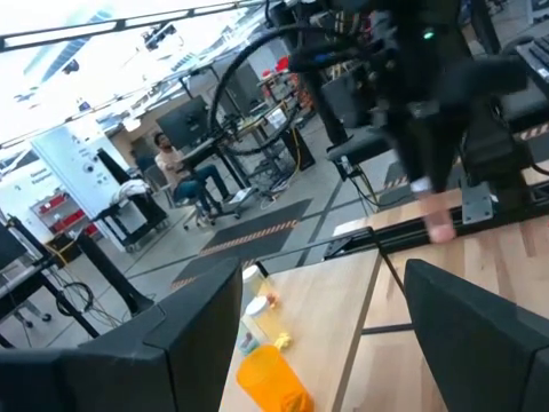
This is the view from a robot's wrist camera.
farthest of point (111, 287) and point (400, 342) = point (111, 287)
which nearer point (189, 175) vs point (448, 386) = point (448, 386)
direct distance point (400, 342)–point (448, 386) (feet) = 1.6
point (41, 69) distance from viewpoint (feet) = 14.1
